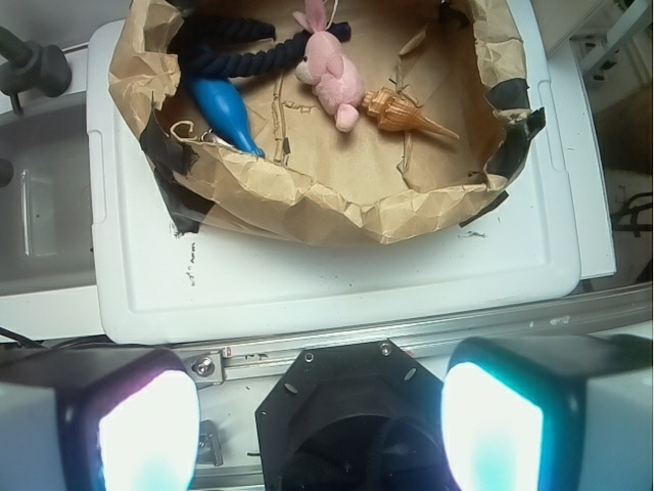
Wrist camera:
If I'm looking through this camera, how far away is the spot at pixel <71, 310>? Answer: ~28.2 cm
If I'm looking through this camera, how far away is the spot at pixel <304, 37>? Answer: ~26.8 cm
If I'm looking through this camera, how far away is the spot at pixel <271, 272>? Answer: ~27.6 cm
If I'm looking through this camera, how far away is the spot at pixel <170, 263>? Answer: ~27.8 cm
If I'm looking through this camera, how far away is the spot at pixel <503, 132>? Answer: ~18.9 cm
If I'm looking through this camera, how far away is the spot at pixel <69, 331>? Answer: ~28.1 cm
